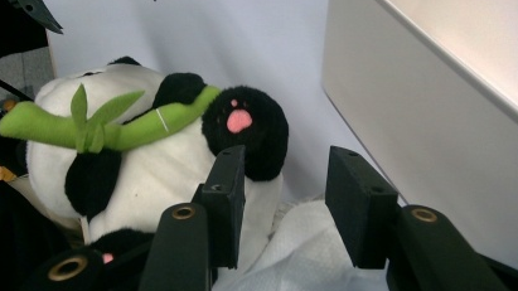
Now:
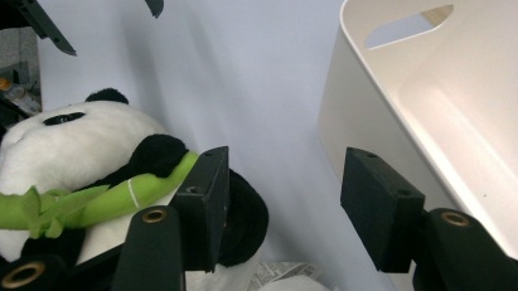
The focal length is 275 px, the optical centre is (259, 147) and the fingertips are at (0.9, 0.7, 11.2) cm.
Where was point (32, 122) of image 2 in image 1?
[60, 79]
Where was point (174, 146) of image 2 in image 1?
[194, 79]
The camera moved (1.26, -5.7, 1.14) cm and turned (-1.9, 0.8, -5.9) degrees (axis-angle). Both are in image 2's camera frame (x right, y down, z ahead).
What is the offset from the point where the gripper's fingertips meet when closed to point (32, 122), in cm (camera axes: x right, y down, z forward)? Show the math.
Match in image 1: (60, 79)
Lens distortion: small
With the camera's turn undone = (60, 79) rotated by (1.9, -0.8, 5.9) degrees = (61, 48)
Disparity in y = 48 - 122 = -74 px
Pixels from centre = 48 - 147 = -99 px
Depth = (focal length × move down - pixels from centre × move ahead) / disparity = (275 × (-5.7) - (-99) × 1.14) / (-74) = (-1567.5 - (-112.86)) / (-74) = -1454.64 / (-74) = 19.7 cm
Right of the camera ≈ -16.5 cm
Down from the camera ≈ -1.8 cm
Offset = (right, down, depth) - fingertips = (-16.5, -1.8, 19.7) - (0.9, 0.7, 11.2) = (-17.4, -2.5, 8.5) cm
If I closed now, would that point be between the fingertips? no
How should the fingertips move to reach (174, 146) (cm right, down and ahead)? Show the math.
Match in image 1: (194, 79)
Lens distortion: small
With the camera's turn undone = (194, 79) rotated by (1.9, -0.8, 5.9) degrees = (197, 62)
Disparity in y = 62 - 146 = -84 px
Pixels from centre = 62 - 147 = -85 px
Depth = (focal length × move down - pixels from centre × move ahead) / disparity = (275 × (-5.7) - (-85) × 1.14) / (-84) = (-1567.5 - (-96.9)) / (-84) = -1470.6 / (-84) = 17.5 cm
Right of the camera = (x - centre x) × depth / focal length = (174 - 259) × 17.5 / 275 = -5.4 cm
Down from the camera = (y - centre y) × depth / focal length = (146 - 147) × 17.5 / 275 = -0.1 cm
Offset = (right, down, depth) - fingertips = (-5.4, -0.1, 17.5) - (0.9, 0.7, 11.2) = (-6.3, -0.8, 6.3) cm
If I closed now, would that point be between the fingertips? no
